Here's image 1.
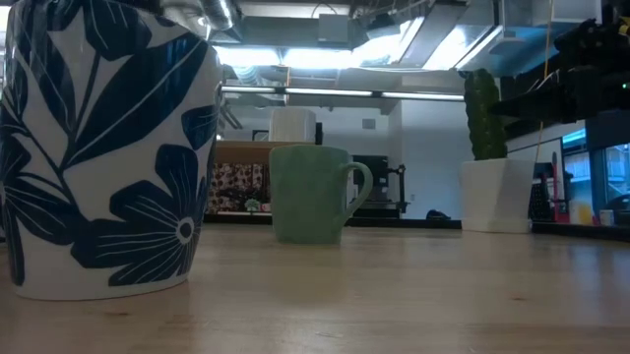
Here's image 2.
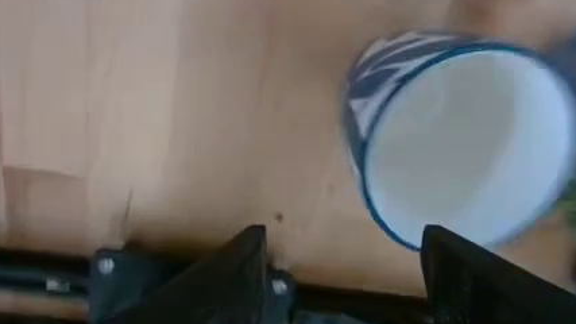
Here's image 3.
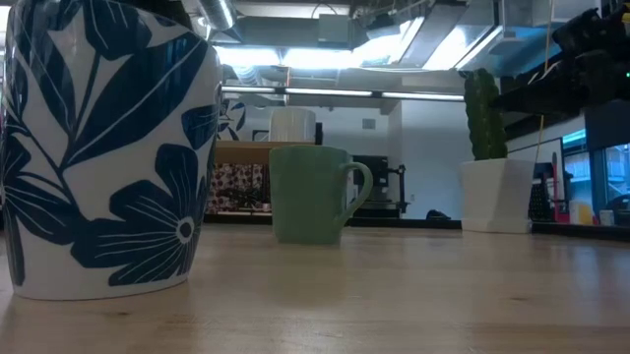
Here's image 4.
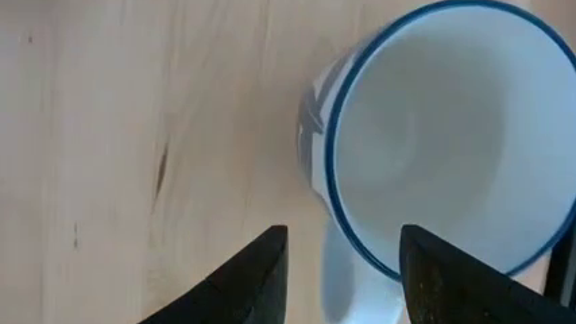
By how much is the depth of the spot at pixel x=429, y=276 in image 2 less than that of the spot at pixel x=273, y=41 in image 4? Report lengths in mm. 125
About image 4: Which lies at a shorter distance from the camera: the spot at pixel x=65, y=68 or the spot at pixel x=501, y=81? spot at pixel x=501, y=81
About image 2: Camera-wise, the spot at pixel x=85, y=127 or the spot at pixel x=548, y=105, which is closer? spot at pixel x=548, y=105
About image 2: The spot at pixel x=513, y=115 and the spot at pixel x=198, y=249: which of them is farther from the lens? spot at pixel x=198, y=249
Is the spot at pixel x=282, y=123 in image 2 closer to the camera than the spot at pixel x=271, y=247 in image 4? No.
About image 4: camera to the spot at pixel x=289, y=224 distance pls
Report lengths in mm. 237
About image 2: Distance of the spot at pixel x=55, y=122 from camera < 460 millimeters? Yes.
